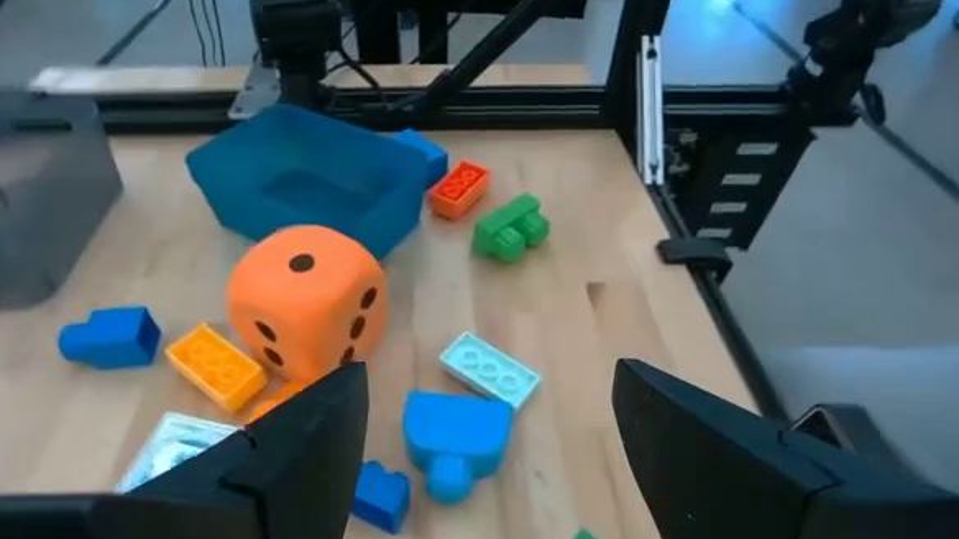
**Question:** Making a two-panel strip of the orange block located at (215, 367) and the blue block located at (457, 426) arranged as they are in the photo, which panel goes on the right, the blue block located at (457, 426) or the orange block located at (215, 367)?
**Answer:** the blue block

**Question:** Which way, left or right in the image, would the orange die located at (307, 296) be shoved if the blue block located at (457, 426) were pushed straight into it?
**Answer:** left

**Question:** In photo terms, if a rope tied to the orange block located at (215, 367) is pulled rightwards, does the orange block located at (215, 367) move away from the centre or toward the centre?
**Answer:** toward the centre

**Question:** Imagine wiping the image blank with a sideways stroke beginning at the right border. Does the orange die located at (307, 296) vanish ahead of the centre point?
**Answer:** no

